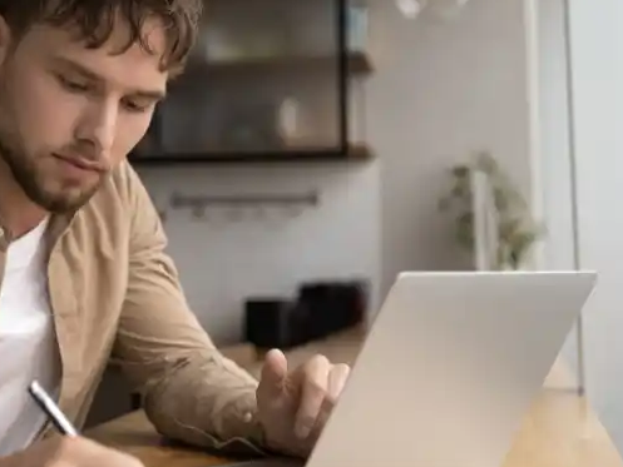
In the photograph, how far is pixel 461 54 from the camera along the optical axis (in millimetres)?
3884

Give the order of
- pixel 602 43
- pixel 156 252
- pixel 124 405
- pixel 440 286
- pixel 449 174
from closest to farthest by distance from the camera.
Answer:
pixel 440 286 < pixel 156 252 < pixel 602 43 < pixel 124 405 < pixel 449 174

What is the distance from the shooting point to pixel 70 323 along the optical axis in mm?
1336

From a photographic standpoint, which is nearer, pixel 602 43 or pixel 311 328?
pixel 602 43

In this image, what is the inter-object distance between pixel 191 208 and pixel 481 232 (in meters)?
1.03

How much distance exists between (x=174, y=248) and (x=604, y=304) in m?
1.98

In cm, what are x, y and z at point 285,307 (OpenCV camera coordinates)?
(-8, 22, 342)

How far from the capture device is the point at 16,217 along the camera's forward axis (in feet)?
4.23

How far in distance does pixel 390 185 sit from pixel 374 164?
0.29ft

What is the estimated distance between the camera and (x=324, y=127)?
3690 millimetres

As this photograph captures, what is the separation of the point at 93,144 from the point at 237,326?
278 centimetres

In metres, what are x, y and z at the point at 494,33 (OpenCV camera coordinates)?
(0.60, -0.66, 3.88)

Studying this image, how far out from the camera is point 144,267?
152cm

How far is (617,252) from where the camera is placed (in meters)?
2.31

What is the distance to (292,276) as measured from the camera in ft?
12.8

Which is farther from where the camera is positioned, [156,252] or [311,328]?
[311,328]

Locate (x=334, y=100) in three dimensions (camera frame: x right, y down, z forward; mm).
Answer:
(70, -420, 3666)

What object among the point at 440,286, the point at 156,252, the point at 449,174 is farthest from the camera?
the point at 449,174

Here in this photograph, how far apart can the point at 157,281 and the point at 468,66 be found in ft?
8.36

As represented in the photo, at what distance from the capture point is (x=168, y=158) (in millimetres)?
3693

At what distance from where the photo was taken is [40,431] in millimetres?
1364

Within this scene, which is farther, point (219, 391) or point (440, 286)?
point (219, 391)

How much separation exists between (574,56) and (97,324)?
1.28m
